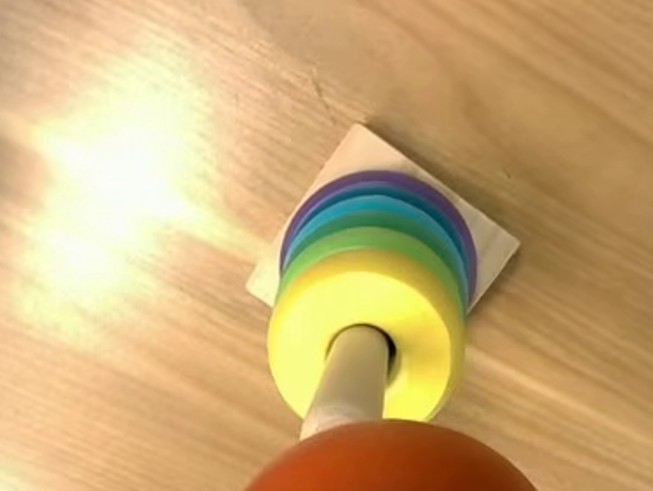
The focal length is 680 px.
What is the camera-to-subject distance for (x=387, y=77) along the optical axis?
286 millimetres

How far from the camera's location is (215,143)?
0.983 ft

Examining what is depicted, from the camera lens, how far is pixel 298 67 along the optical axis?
0.290 metres

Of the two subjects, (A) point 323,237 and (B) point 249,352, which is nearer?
(A) point 323,237

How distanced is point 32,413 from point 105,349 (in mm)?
52

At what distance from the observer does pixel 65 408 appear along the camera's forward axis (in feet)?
1.083

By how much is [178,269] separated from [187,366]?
4.6 cm

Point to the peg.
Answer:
(352,369)

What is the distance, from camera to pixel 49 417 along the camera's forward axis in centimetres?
33.2

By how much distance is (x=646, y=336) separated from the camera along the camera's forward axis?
29.0cm

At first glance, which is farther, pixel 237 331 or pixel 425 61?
pixel 237 331

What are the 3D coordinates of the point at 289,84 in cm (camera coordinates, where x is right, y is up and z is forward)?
(-1.5, 6.7, 29.2)

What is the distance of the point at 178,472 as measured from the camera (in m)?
0.329

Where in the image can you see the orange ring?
(390, 484)

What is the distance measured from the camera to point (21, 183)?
1.029 ft

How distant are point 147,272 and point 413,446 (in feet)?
0.833

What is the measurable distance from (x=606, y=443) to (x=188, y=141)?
0.234 m

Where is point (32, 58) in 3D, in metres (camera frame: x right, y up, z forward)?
(-0.123, 0.079, 0.304)

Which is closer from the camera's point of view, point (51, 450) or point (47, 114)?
point (47, 114)
